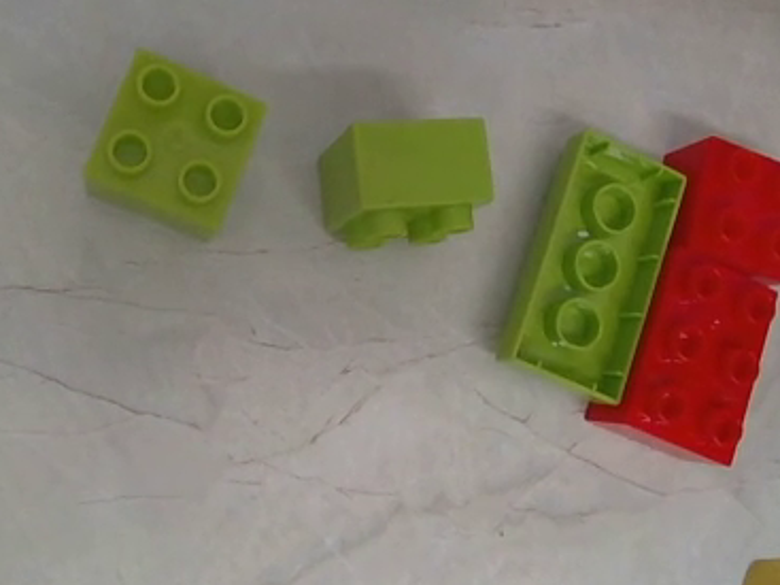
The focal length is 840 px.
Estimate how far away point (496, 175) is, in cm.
22.1
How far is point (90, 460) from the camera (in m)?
0.19
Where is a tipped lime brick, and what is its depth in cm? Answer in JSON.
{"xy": [407, 179], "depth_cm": 18.2}
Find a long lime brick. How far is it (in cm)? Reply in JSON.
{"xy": [594, 264], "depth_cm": 21.5}
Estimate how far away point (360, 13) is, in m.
0.22
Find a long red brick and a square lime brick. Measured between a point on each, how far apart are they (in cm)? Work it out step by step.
Long red brick: pixel (704, 301), depth ≈ 20.6 cm
Square lime brick: pixel (177, 143), depth ≈ 18.4 cm
Difference in the image plane ≈ 13.2 cm
Depth difference = 20.6 - 18.4 = 2.2 cm
Distance = √(difference in the image plane² + depth difference²) = √(13.2² + 2.2²) = 13.4 cm
